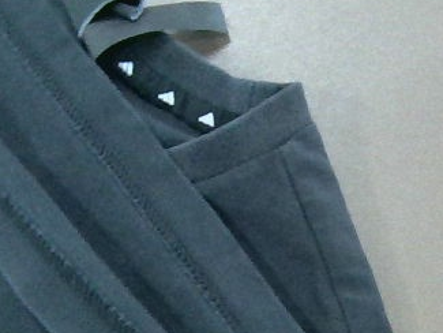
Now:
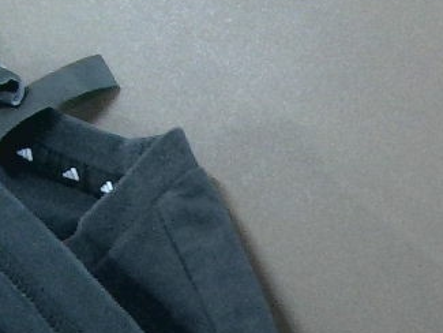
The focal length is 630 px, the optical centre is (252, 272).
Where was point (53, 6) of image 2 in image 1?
out of view
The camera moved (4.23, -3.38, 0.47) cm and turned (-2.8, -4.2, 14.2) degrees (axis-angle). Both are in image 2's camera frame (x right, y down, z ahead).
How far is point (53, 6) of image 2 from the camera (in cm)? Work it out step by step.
Match in image 1: out of view, so can't triangulate
Depth ≈ 24.7 cm
